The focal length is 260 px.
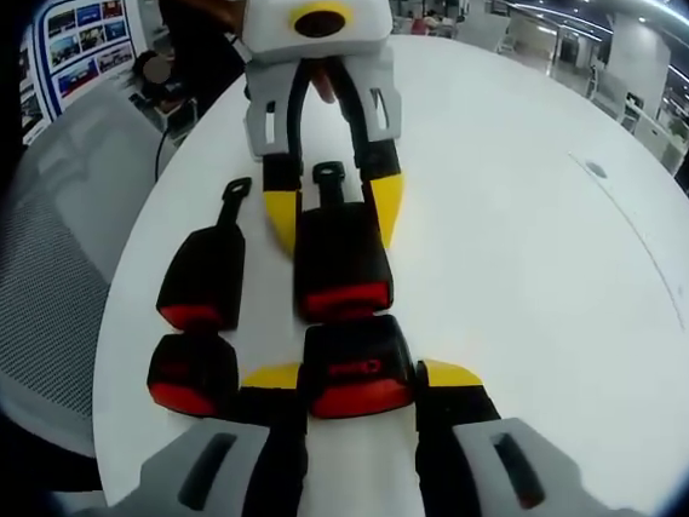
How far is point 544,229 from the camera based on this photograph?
169 millimetres

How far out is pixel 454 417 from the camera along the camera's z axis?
0.205 ft

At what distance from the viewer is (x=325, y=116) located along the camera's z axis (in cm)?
31.9

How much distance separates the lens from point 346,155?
0.820 ft

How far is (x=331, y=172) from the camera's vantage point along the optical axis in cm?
22.5

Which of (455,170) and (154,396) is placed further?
(455,170)

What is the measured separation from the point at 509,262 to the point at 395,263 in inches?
3.33

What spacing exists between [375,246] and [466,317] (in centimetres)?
7.0

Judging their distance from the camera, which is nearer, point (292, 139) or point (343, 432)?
point (343, 432)

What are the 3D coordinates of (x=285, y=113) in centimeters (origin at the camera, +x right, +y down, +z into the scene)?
(-3.5, -8.5, 13.0)

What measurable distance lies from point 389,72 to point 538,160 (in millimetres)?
231

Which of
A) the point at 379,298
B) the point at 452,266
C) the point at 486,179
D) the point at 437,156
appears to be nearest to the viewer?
the point at 379,298

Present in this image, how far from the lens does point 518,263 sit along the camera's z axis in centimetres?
15.5

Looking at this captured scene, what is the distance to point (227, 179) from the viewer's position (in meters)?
0.251

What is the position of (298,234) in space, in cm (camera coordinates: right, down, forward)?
(-2.9, -1.5, 15.9)

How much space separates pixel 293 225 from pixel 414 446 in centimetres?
14.6

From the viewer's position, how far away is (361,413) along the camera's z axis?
0.101 metres

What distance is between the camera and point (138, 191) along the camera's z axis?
0.286m

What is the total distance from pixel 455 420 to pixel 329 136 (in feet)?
0.979

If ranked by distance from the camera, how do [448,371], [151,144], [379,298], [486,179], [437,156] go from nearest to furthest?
[448,371] → [379,298] → [486,179] → [437,156] → [151,144]

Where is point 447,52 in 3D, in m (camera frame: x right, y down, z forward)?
(0.378, -0.770, 0.671)

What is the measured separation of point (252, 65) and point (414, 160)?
0.576ft

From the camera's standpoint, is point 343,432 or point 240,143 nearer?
point 343,432
